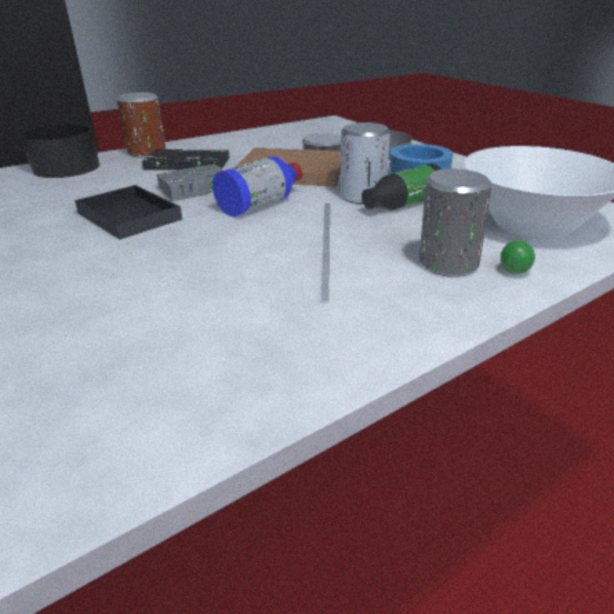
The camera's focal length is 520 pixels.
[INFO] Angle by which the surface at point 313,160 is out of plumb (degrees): 90 deg
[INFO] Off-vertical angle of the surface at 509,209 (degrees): 34 deg
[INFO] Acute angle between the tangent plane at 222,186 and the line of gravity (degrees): 0 deg
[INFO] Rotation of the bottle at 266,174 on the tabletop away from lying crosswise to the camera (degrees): 46 deg
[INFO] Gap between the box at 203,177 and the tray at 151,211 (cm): 2.8 centimetres
